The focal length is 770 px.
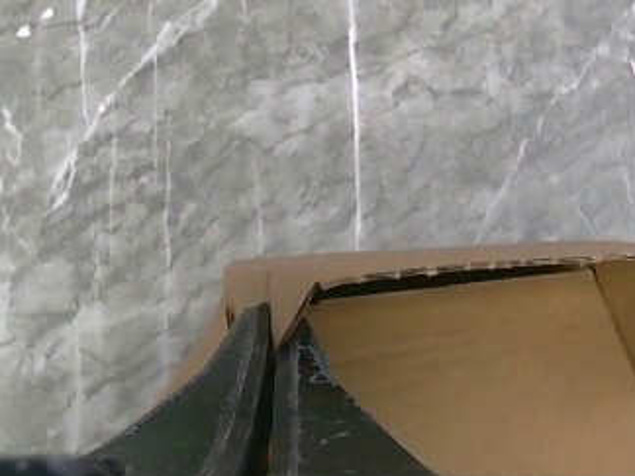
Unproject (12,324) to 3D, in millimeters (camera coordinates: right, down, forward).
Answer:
(-96, 27, 241)

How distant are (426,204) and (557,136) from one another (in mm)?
80

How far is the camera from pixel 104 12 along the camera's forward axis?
0.891 feet

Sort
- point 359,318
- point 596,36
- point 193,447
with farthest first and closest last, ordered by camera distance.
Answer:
point 596,36, point 359,318, point 193,447

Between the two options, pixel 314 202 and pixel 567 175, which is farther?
pixel 567 175

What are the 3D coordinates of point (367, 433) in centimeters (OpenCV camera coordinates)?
(0.6, 2.2, 8.8)

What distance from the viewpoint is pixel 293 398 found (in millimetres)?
99

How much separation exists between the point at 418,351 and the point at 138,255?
0.116 meters

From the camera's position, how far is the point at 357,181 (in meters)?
0.301

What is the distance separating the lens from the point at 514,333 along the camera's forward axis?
195 mm

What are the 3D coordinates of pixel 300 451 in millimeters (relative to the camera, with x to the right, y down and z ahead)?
(-2, 23, 81)

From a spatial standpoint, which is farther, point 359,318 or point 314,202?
point 314,202

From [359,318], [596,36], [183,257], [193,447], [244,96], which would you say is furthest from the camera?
[596,36]

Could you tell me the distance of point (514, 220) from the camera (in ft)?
1.079

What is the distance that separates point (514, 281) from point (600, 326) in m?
0.027

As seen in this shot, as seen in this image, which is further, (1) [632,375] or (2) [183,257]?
(2) [183,257]

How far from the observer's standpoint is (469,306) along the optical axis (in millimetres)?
194

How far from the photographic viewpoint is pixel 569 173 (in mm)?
346

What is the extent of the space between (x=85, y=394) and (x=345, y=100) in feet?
0.486

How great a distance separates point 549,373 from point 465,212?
0.132 meters

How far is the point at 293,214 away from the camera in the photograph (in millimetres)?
288

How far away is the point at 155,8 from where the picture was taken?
0.279m

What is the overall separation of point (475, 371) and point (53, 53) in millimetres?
176
